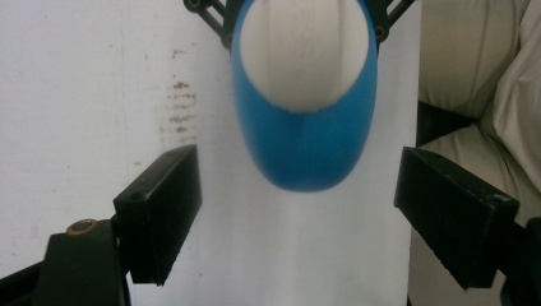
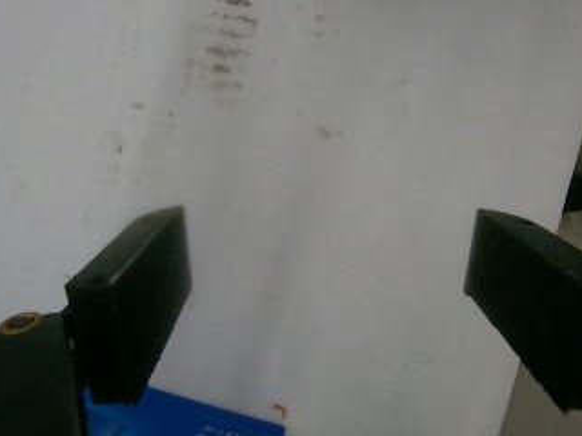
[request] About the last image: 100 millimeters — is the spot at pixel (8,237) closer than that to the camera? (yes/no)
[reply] no
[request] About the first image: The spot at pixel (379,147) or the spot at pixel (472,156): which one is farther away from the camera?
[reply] the spot at pixel (472,156)
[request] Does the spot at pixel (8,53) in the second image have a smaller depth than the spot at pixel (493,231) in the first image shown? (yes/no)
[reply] no
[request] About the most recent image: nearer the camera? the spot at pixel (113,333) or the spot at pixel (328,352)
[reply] the spot at pixel (113,333)
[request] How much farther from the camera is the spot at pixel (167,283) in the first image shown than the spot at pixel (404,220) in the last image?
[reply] 45 millimeters
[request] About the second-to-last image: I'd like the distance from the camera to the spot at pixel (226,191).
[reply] 291 millimeters
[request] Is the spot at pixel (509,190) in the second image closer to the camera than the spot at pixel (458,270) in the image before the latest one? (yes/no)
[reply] no
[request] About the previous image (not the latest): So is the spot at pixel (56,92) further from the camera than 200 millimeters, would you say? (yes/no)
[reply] yes
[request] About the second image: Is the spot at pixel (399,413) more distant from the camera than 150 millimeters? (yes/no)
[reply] yes
